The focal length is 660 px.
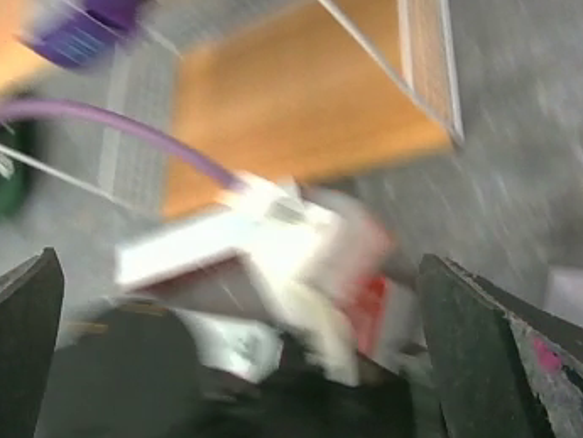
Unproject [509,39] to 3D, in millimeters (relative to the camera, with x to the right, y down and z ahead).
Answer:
(160, -132, 487)

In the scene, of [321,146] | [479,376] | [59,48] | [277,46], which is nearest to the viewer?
[479,376]

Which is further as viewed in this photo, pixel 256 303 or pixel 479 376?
pixel 256 303

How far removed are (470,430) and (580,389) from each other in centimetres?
4.2

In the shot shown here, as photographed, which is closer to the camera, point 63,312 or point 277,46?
point 277,46

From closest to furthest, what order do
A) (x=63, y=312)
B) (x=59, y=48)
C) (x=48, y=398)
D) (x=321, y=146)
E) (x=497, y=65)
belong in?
(x=48, y=398), (x=59, y=48), (x=497, y=65), (x=321, y=146), (x=63, y=312)

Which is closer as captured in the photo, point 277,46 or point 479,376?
point 479,376

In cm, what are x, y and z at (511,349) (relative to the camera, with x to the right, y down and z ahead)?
(3.3, 1.9, 10.2)

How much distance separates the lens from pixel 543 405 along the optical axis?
92 millimetres

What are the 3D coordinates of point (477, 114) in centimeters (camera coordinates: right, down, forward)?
(13.5, -7.7, 48.6)

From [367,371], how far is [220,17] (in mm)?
486

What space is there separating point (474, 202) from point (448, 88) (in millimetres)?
89

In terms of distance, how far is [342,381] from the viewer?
278 millimetres

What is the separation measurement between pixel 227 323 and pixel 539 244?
0.724 feet

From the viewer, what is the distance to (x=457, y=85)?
50.1 cm

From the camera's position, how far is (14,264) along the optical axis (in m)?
0.787

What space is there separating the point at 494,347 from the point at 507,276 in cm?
34.9

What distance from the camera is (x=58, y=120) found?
82.7 cm

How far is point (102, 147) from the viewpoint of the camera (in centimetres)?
74.8

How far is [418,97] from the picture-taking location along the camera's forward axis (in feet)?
1.423

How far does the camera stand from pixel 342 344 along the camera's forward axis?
0.896 feet

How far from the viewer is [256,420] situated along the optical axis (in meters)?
0.271

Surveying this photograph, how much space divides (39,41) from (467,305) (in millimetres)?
262
